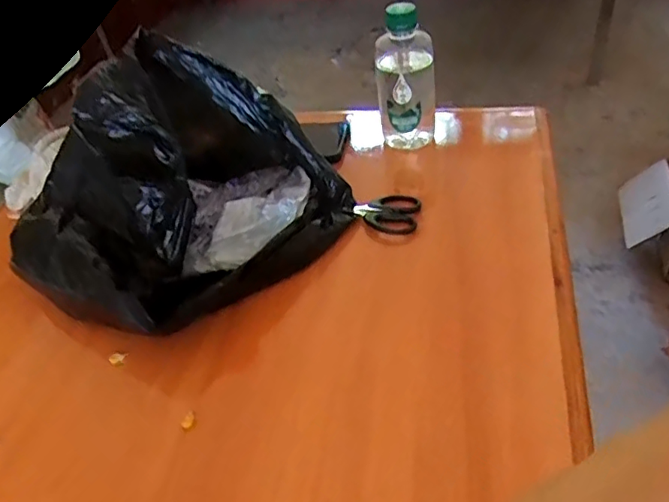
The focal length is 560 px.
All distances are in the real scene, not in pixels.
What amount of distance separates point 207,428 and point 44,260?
221mm

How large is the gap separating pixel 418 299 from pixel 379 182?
0.250 m

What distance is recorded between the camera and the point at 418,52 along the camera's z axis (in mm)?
611

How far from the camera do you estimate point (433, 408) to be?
406 mm

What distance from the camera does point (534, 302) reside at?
466mm

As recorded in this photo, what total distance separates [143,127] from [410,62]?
298 mm

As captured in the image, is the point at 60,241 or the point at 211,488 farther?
the point at 60,241

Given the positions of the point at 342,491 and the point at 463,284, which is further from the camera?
the point at 463,284

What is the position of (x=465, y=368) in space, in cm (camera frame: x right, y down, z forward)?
(10.2, 9.1, 42.9)

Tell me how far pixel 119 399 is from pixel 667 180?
1.378 m

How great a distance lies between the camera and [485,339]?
44.8cm

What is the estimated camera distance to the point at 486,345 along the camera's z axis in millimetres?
443

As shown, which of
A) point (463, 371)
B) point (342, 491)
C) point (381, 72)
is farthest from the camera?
point (381, 72)

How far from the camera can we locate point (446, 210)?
589 millimetres

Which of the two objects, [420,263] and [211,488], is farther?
[420,263]

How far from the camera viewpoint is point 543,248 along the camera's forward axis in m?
0.508

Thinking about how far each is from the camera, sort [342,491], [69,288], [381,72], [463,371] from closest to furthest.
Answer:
[342,491] < [463,371] < [69,288] < [381,72]

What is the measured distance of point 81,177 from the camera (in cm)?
56.7

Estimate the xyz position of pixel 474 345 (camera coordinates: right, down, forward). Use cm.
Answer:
(11.3, 7.6, 44.4)

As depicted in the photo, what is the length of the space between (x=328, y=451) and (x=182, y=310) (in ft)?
0.530

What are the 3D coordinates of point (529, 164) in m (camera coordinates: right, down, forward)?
(0.212, -0.094, 0.608)

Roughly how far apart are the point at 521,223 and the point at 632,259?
1.113m

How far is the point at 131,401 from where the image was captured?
442mm
